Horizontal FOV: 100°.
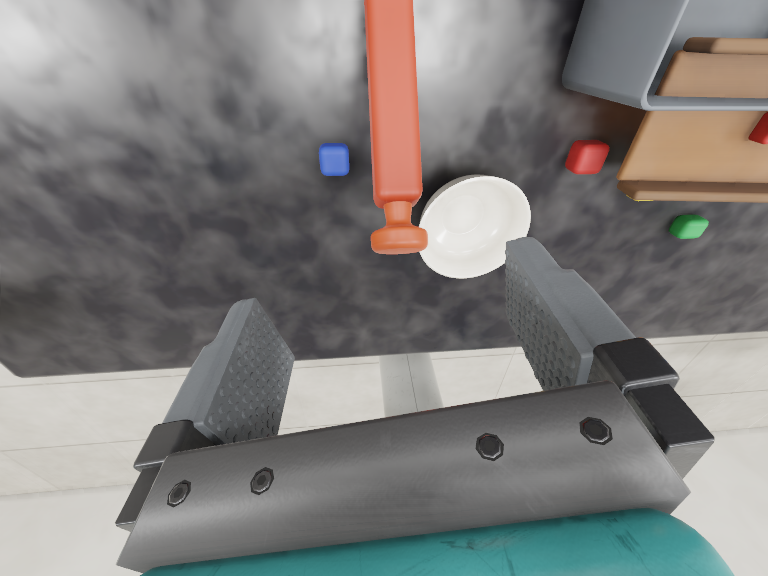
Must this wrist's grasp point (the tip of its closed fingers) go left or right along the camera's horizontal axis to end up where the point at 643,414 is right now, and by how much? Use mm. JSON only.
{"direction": "right", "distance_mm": 49}

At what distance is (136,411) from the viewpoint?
179.7cm

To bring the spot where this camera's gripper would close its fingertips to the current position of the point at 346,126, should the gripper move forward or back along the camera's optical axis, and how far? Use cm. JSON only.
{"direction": "forward", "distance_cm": 15.3}

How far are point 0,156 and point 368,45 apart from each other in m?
0.333

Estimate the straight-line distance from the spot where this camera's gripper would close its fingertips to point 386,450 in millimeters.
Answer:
74

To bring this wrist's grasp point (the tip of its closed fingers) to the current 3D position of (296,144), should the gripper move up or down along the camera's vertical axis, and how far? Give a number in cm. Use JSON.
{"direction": "up", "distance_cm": 13.6}

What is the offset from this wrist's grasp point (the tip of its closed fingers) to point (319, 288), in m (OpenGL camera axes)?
(-0.080, 0.007, -0.263)

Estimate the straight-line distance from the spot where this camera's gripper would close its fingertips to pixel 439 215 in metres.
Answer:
0.230

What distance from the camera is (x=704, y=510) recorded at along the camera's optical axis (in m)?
2.260

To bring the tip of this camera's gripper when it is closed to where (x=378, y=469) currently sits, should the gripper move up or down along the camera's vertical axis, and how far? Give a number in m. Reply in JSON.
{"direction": "down", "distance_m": 0.025}

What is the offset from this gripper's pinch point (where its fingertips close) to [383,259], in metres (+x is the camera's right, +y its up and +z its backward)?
(-0.002, 0.041, -0.245)

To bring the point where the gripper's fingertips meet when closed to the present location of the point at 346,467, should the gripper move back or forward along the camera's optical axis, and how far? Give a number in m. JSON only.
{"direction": "back", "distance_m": 0.071}

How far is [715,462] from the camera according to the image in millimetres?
2516

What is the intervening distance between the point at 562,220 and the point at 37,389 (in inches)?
93.24

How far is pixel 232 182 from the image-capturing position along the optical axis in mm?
306

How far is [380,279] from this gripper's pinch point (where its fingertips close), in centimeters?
26.4

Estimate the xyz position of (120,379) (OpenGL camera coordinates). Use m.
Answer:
(-1.323, -0.459, -1.620)

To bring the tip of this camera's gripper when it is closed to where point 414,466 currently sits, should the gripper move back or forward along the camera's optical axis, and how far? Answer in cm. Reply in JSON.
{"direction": "back", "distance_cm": 7.4}

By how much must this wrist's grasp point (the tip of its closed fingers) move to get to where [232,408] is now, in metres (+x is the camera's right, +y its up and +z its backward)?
(-0.047, -0.029, 0.033)

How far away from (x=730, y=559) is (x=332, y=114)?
3.422 m
